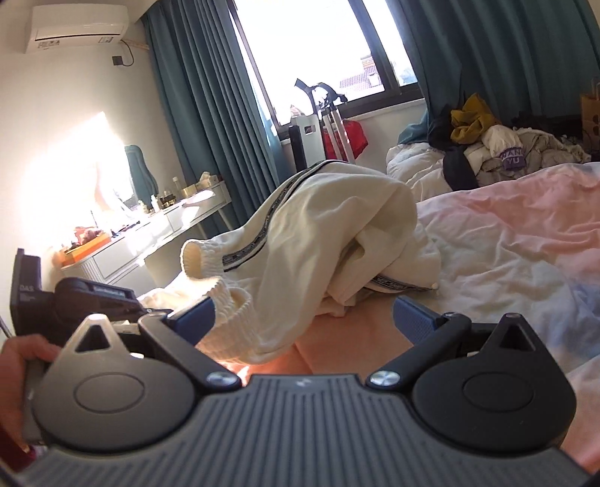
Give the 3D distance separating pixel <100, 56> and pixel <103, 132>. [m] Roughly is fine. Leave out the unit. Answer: 0.7
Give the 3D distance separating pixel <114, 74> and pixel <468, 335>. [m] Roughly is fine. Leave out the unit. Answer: 2.4
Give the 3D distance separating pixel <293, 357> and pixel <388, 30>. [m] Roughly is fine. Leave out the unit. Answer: 1.8
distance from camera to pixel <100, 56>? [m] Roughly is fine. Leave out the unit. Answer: 1.3
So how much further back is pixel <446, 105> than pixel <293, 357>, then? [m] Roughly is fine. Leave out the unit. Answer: 0.9
